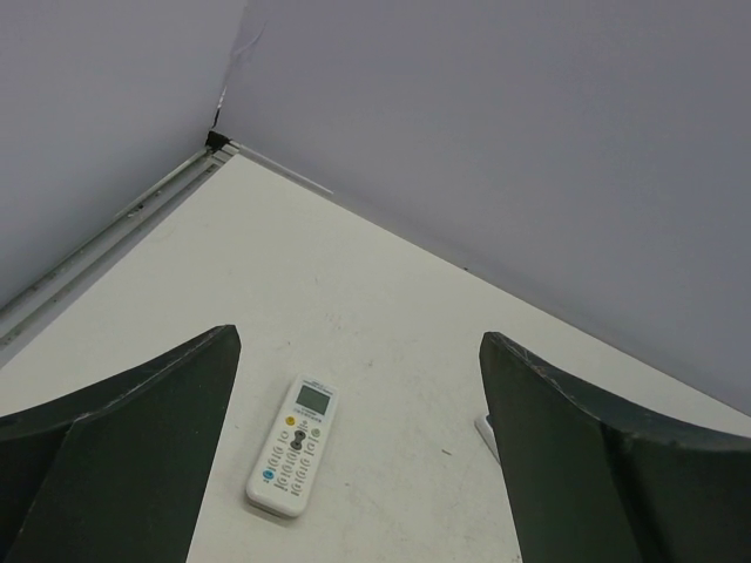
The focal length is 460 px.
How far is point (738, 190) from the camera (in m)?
0.619
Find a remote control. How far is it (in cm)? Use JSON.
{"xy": [279, 483], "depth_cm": 37.2}
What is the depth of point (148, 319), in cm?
43.6
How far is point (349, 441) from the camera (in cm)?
44.1
